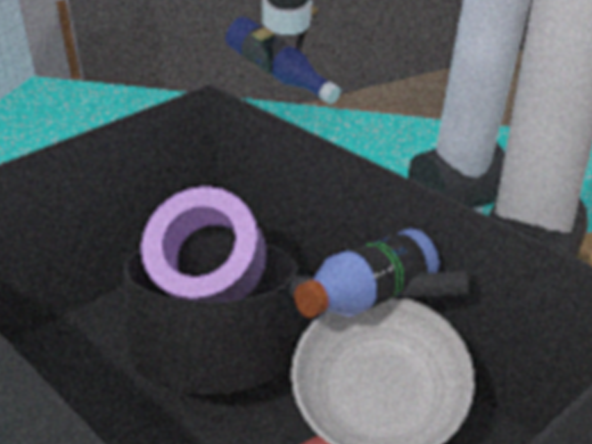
What's nearer the camera in this picture, pixel (294, 338) or the pot at pixel (226, 329)? pot at pixel (226, 329)
Need to know the nearer one: the bottle at pixel (367, 274) or pixel (206, 142). bottle at pixel (367, 274)
Taking depth into account, what's the distance between the bottle at pixel (367, 274) and pixel (420, 124) (centimetres)? Number only. 70
Does pixel (561, 278) lie beyond 38 cm of the camera? Write 1 for yes and 0 for no. 1
Please verify whether the lens is less than 100 cm from pixel (146, 237). Write 1 for yes and 0 for no. 1
Give the depth of pixel (114, 210) relative to the camera. In centimetres, please. Number only. 98
